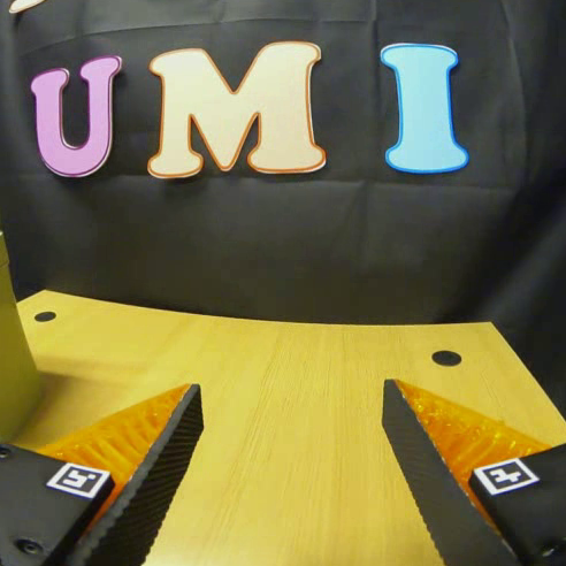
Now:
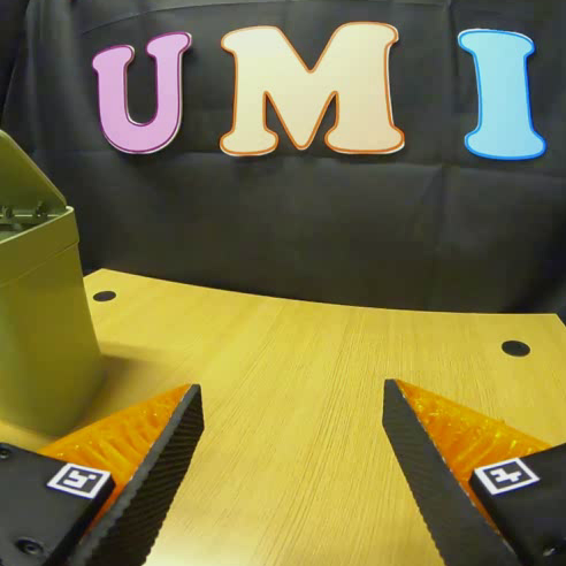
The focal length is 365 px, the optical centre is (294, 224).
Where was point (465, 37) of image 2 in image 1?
[388, 52]
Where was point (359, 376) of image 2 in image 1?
[287, 389]
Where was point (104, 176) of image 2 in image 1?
[39, 199]
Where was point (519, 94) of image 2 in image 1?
[441, 107]
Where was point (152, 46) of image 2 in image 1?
[85, 70]
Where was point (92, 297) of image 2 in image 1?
[32, 317]
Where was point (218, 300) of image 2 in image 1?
[151, 319]
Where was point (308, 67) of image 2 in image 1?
[232, 88]
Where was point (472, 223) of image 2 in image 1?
[395, 237]
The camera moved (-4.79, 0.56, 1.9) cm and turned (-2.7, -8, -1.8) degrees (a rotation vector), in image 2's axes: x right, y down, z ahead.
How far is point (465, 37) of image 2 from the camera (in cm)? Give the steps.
Match in image 1: (388, 52)
Lens distortion: too large to triangulate
Estimated depth ≈ 56.7 cm
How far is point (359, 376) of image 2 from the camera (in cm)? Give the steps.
Match in image 1: (287, 389)
Lens distortion: too large to triangulate
Estimated depth ≈ 50.6 cm
